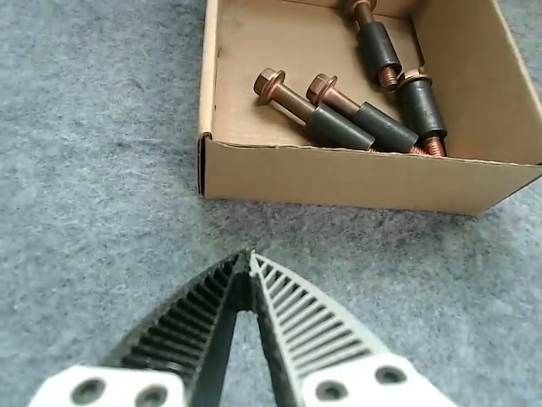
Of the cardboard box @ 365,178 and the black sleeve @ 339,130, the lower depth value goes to the cardboard box.
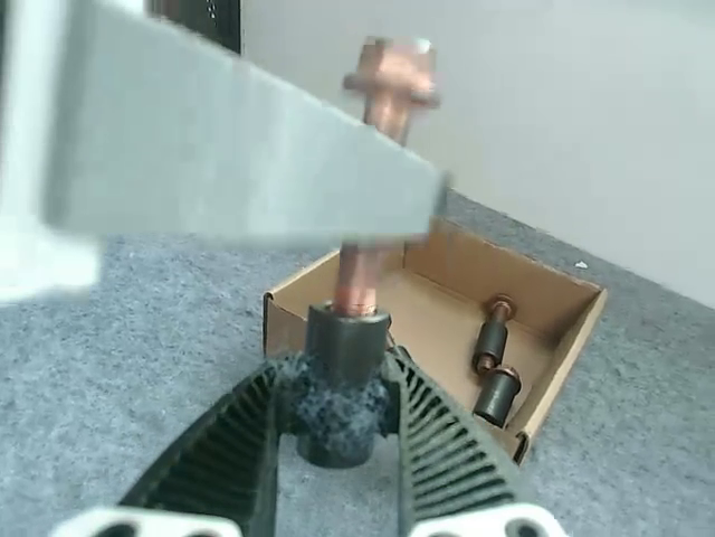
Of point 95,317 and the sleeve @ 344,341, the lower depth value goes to the sleeve @ 344,341.
